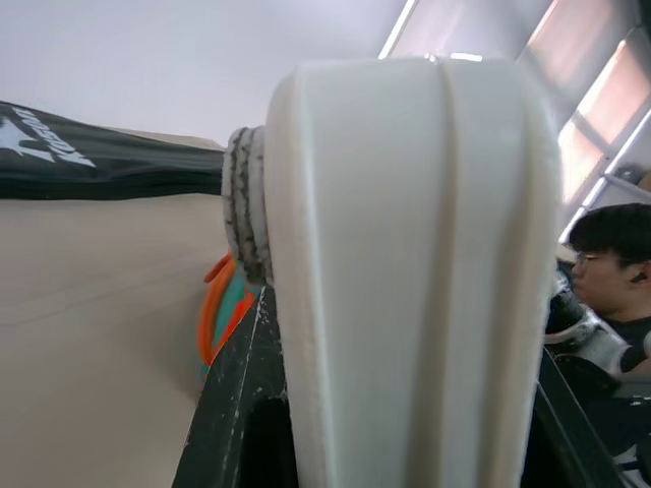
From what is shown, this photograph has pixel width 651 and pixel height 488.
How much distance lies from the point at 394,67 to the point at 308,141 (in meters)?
0.02

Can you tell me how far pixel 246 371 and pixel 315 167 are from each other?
3.4cm

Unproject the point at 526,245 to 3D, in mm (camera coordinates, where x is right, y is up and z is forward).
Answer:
(30, 0, 60)

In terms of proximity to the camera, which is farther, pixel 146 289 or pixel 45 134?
pixel 45 134

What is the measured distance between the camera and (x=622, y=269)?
840mm

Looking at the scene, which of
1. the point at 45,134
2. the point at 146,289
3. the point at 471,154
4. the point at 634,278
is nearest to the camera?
the point at 471,154

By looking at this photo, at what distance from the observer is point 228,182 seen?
0.214 ft

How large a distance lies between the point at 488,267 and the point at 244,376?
0.04m

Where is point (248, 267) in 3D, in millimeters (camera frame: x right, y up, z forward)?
(-13, -4, 65)

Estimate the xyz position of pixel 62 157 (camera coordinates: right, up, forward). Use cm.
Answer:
(-31.6, 10.6, 47.6)

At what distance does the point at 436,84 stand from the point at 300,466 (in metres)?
0.06

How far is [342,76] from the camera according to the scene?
63mm

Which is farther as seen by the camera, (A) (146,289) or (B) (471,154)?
(A) (146,289)

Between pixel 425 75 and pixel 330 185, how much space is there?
0.077 feet

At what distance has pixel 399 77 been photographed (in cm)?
6.2

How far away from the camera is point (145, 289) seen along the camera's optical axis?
1.276 feet

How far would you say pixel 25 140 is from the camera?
1.554 feet

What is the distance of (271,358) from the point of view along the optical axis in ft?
0.21

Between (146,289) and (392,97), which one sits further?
(146,289)

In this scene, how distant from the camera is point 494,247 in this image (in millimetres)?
61

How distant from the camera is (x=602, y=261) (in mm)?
871

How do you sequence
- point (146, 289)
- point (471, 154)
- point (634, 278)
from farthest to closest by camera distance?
point (634, 278), point (146, 289), point (471, 154)

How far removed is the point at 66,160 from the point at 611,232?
100.0 cm
